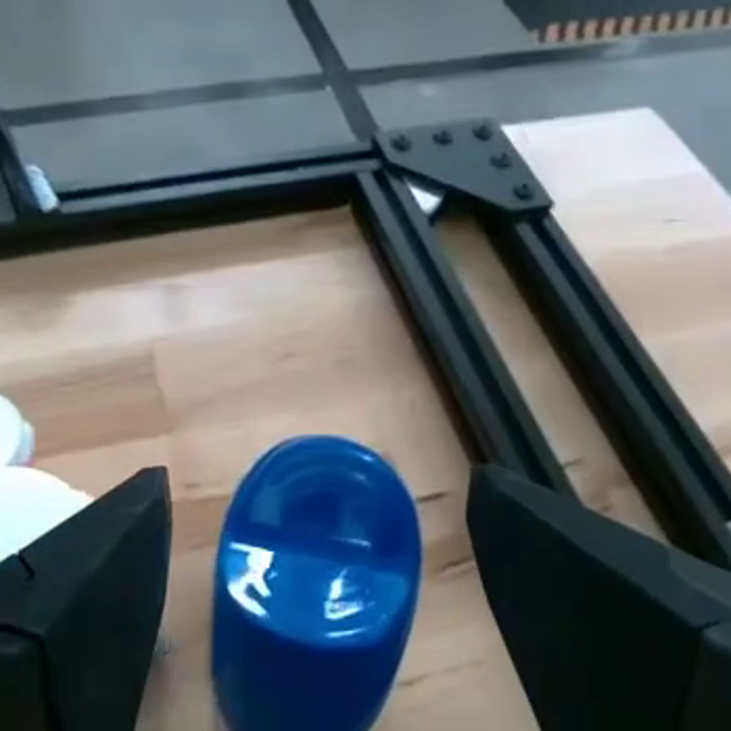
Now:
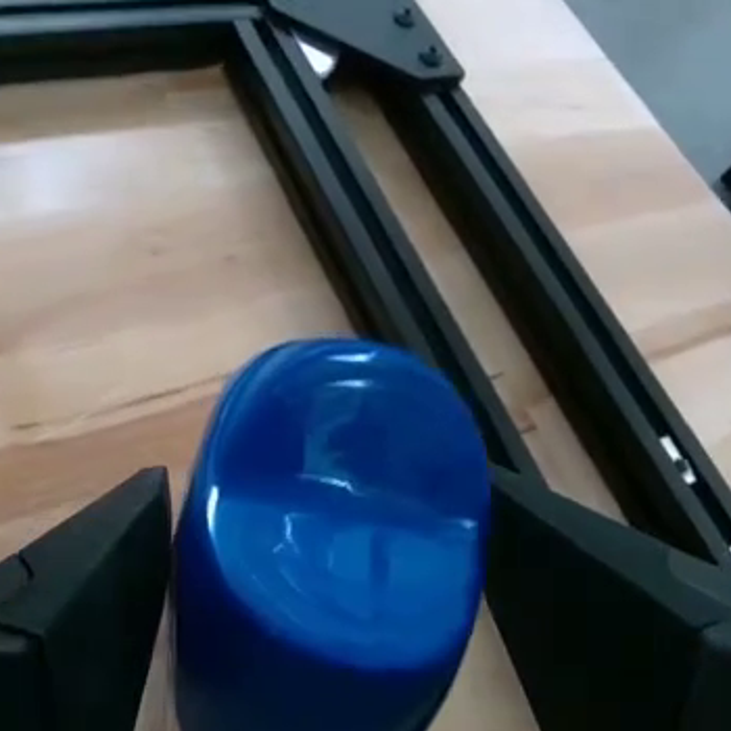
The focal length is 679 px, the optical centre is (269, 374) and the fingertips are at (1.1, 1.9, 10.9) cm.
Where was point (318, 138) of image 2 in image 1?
[421, 262]
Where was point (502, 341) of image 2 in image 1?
[585, 433]
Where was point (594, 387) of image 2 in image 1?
[662, 472]
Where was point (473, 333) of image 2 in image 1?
[549, 424]
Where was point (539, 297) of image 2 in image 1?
[616, 394]
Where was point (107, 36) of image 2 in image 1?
[257, 192]
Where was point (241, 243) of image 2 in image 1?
[357, 349]
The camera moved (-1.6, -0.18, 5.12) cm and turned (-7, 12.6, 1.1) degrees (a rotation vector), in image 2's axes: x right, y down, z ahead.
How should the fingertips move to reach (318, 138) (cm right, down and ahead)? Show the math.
In image 1: (421, 262)
Lens distortion: small
Corrected for the turn = (421, 262) rotated by (7, -12.6, -1.1) degrees = (268, 177)
Disparity in x = 268 - 318 = -50 px
Pixels from centre = 268 - 269 = -1 px
Depth = (focal length × move right - pixels from centre × move ahead) / disparity = (679 × (-1.6) - (-1) × 5.12) / (-50) = (-1086.4 - (-5.12)) / (-50) = -1081.28 / (-50) = 21.6 cm
Right of the camera = (x - centre x) × depth / focal length = (318 - 269) × 21.6 / 679 = 1.6 cm
Down from the camera = (y - centre y) × depth / focal length = (138 - 374) × 21.6 / 679 = -7.5 cm
Offset = (right, down, depth) - fingertips = (1.6, -7.5, 21.6) - (1.1, 1.9, 10.9) = (0.5, -9.4, 10.7) cm
Between the fingers? no
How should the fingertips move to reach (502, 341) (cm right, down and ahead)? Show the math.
In image 1: (585, 433)
Lens distortion: small
Corrected for the turn = (585, 433) rotated by (7, -12.6, -1.1) degrees = (417, 344)
Disparity in x = 417 - 502 = -85 px
Pixels from centre = 417 - 269 = 148 px
Depth = (focal length × move right - pixels from centre × move ahead) / disparity = (679 × (-1.6) - 148 × 5.12) / (-85) = (-1086.4 - 757.76) / (-85) = -1844.16 / (-85) = 21.7 cm
Right of the camera = (x - centre x) × depth / focal length = (502 - 269) × 21.7 / 679 = 7.4 cm
Down from the camera = (y - centre y) × depth / focal length = (341 - 374) × 21.7 / 679 = -1.1 cm
Offset = (right, down, depth) - fingertips = (7.4, -1.1, 21.7) - (1.1, 1.9, 10.9) = (6.3, -3.0, 10.8) cm
Between the fingers? no
